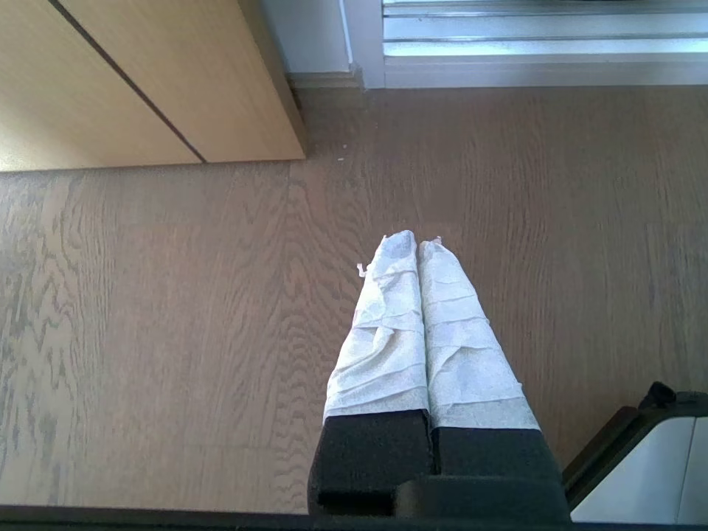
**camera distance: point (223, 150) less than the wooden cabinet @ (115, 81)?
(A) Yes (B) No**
B

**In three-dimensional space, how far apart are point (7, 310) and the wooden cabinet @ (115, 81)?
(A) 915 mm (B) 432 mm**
B

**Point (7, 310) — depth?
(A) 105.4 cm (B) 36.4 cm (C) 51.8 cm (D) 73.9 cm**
D

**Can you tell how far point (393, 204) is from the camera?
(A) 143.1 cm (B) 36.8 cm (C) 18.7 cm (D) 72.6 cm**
D

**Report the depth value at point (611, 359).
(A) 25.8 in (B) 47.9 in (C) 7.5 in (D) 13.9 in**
A

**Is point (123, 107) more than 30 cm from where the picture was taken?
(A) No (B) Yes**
B

